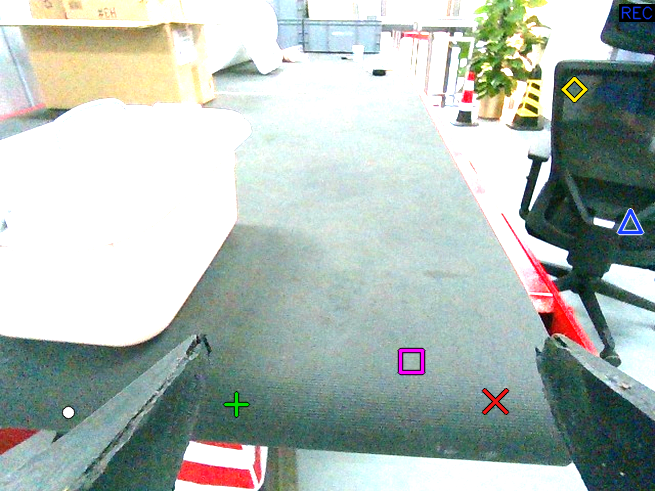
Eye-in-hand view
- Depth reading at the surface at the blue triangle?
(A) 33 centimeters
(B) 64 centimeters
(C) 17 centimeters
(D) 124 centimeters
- D
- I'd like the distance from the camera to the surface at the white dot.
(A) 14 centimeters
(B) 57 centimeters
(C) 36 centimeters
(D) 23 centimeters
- C
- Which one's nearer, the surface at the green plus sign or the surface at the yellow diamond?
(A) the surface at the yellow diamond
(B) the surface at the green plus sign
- B
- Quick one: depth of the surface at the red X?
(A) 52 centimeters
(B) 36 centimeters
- B
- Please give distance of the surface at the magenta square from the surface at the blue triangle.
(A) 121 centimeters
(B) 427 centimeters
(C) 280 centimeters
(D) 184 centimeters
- A
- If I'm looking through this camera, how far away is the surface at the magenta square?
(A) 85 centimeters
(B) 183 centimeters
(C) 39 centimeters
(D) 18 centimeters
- C
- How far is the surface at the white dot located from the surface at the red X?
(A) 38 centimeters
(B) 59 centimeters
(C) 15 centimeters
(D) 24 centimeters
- A
